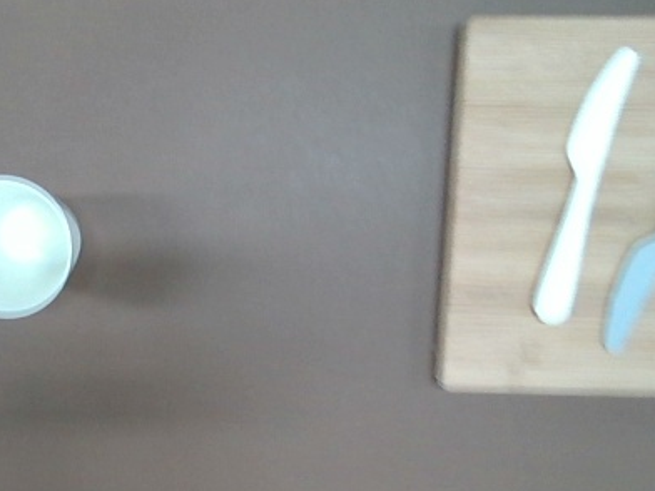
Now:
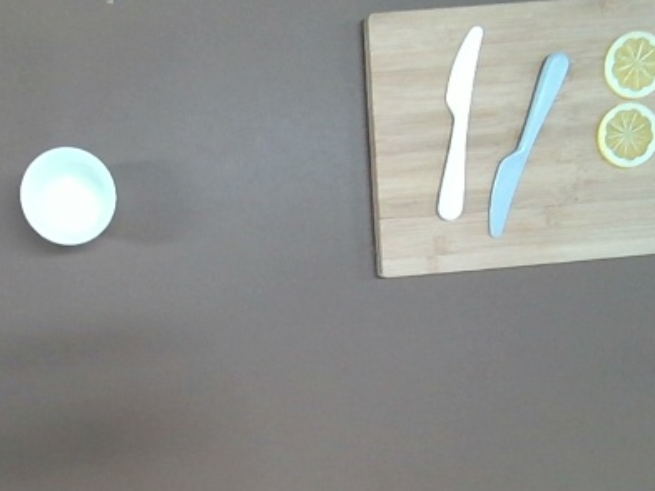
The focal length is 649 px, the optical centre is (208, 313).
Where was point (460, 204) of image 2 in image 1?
[567, 301]
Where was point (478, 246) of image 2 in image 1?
[584, 361]
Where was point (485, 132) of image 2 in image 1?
[618, 203]
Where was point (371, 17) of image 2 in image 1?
[474, 22]
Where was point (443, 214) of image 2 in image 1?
[540, 312]
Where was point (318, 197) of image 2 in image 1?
[365, 269]
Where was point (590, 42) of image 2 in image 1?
out of view
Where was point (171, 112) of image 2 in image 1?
[174, 131]
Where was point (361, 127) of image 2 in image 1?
[439, 178]
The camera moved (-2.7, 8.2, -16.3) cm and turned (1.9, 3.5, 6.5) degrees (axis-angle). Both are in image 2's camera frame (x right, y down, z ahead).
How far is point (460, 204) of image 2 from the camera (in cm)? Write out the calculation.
Same point in image 1: (567, 301)
Lens distortion: small
Without the rotation = (567, 301) rotated by (-1.9, -3.5, -6.5) degrees = (514, 285)
Shift in y = 285 − 204 = 81 px
Pixels from centre = 285 − 313 = -28 px
Depth = (focal length × move down − pixels from centre × move ahead) ÷ shift = (649 × 8.2 − (-28) × (-16.3)) ÷ 81 = (5321.8 − 456.4) ÷ 81 = 4865.4 ÷ 81 = 60.1 cm
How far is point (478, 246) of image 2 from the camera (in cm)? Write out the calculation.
Same point in image 1: (584, 361)
Lens distortion: small
Without the rotation = (584, 361) rotated by (-1.9, -3.5, -6.5) degrees = (538, 341)
Shift in y = 341 − 246 = 95 px
Pixels from centre = 341 − 313 = 28 px
Depth = (focal length × move down − pixels from centre × move ahead) ÷ shift = (649 × 8.2 − 28 × (-16.3)) ÷ 95 = (5321.8 − (-456.4)) ÷ 95 = 5778.2 ÷ 95 = 60.8 cm
